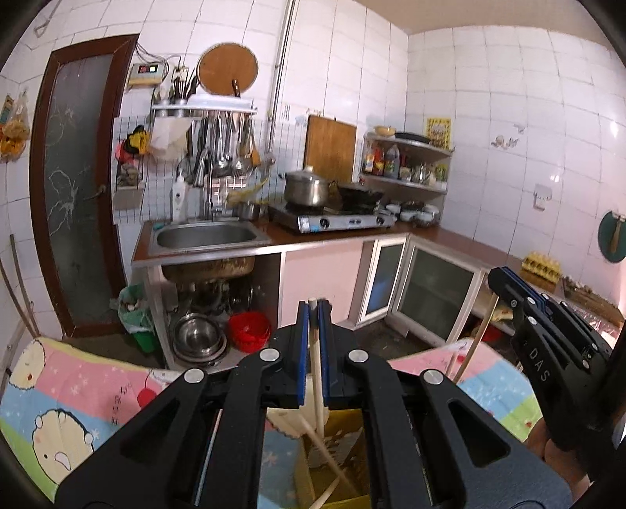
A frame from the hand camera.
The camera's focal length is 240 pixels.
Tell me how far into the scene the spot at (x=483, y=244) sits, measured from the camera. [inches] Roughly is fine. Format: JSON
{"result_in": 59}
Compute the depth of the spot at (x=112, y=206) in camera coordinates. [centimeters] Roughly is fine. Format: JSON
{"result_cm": 98}
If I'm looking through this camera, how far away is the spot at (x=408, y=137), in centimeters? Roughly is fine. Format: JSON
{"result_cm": 164}
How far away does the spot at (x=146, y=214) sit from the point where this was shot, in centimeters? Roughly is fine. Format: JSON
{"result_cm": 112}
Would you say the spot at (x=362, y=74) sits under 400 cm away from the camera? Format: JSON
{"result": true}
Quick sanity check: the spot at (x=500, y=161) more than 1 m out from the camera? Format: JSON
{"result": true}
